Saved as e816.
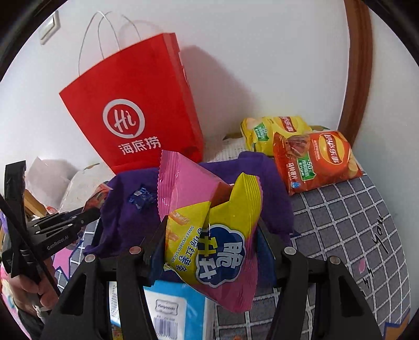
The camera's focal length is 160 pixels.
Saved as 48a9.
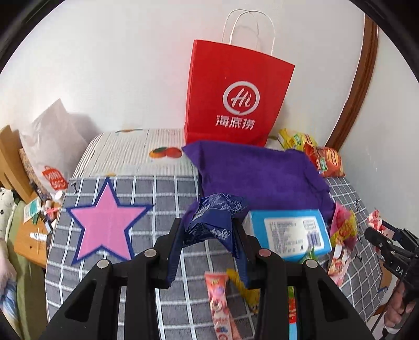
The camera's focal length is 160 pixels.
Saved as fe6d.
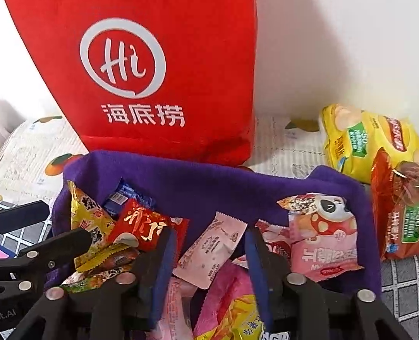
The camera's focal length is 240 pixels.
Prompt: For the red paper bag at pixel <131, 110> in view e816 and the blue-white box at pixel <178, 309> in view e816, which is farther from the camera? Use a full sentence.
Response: Measured from the camera, the farther of the red paper bag at pixel <131, 110> in view e816 and the blue-white box at pixel <178, 309> in view e816 is the red paper bag.

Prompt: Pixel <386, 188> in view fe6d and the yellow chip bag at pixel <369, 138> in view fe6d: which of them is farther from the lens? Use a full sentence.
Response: Comparing the yellow chip bag at pixel <369, 138> in view fe6d and pixel <386, 188> in view fe6d, the more distant object is the yellow chip bag at pixel <369, 138> in view fe6d.

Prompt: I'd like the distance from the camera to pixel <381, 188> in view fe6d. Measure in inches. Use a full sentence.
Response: The depth of pixel <381, 188> in view fe6d is 8.1 inches.

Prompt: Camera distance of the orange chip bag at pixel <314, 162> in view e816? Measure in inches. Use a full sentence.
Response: The distance from the camera to the orange chip bag at pixel <314, 162> in view e816 is 9.5 inches.

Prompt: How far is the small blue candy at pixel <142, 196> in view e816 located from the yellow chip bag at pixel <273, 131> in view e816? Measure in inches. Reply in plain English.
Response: Straight-line distance, the small blue candy at pixel <142, 196> in view e816 to the yellow chip bag at pixel <273, 131> in view e816: 11.5 inches.

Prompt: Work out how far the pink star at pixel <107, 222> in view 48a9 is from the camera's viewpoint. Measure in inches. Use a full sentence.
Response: From the look of it, the pink star at pixel <107, 222> in view 48a9 is 9.4 inches from the camera.

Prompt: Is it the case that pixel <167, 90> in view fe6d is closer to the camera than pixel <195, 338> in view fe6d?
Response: nope

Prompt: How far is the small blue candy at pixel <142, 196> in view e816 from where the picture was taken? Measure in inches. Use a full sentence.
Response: The z-distance from the camera to the small blue candy at pixel <142, 196> in view e816 is 11.3 inches.

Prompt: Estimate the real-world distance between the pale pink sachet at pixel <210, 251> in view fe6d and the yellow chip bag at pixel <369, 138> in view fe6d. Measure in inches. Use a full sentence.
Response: The distance separating the pale pink sachet at pixel <210, 251> in view fe6d and the yellow chip bag at pixel <369, 138> in view fe6d is roughly 8.7 inches.

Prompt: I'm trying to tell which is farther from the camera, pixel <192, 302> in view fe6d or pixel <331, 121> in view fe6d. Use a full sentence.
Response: Checking pixel <192, 302> in view fe6d against pixel <331, 121> in view fe6d, the farther from the camera turns out to be pixel <331, 121> in view fe6d.

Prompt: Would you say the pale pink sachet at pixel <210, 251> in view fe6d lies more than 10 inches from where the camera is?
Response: nope

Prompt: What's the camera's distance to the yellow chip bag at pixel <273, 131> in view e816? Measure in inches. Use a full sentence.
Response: The depth at the yellow chip bag at pixel <273, 131> in view e816 is 12.0 inches.

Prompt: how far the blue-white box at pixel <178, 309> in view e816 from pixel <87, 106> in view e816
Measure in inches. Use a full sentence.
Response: A string stretched from the blue-white box at pixel <178, 309> in view e816 to pixel <87, 106> in view e816 would measure 13.2 inches.

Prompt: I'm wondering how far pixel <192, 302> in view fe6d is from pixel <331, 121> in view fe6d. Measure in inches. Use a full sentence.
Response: The distance separating pixel <331, 121> in view fe6d and pixel <192, 302> in view fe6d is roughly 10.4 inches.

